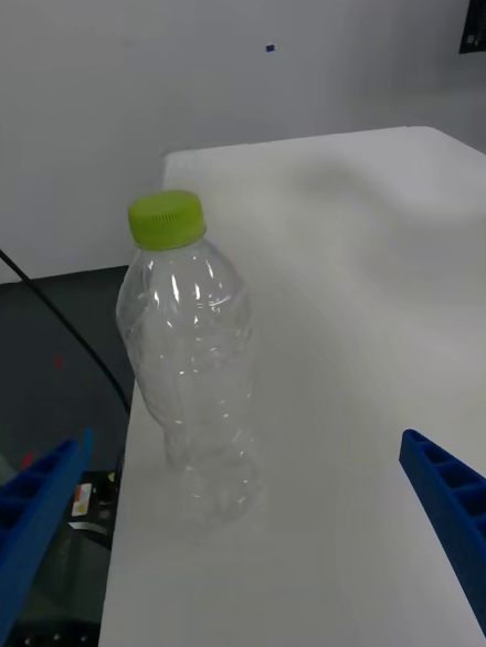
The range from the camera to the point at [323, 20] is 1543 mm.
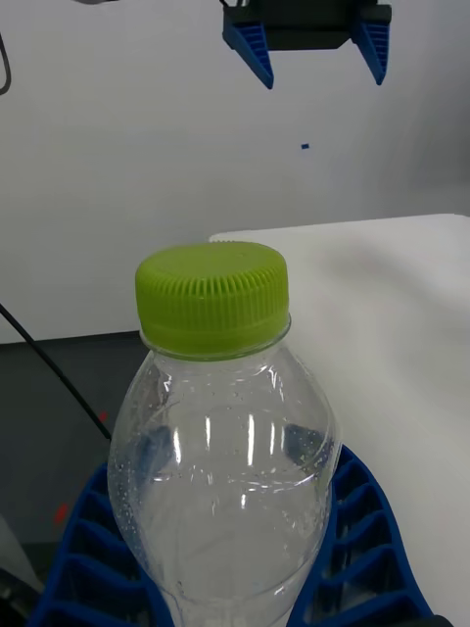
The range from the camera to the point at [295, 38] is 408 mm.
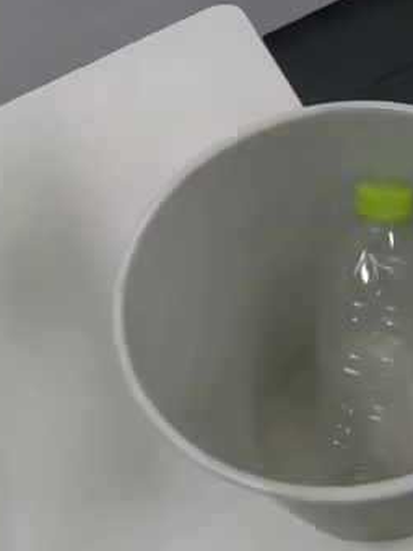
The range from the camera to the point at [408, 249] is 397 mm.
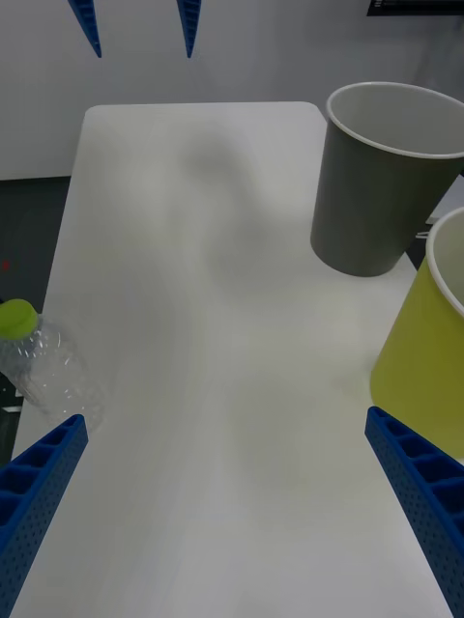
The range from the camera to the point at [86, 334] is 529 mm.
